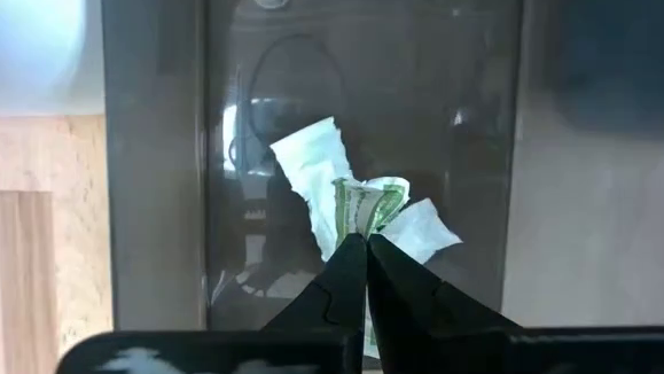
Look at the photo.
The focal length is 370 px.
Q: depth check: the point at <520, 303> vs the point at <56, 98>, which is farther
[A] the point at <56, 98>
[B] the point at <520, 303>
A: B
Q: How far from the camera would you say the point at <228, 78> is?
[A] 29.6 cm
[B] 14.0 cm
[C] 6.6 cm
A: B
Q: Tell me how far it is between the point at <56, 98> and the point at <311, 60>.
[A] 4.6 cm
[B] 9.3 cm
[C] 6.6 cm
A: B
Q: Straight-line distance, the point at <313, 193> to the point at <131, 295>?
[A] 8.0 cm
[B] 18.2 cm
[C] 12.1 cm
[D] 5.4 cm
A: A
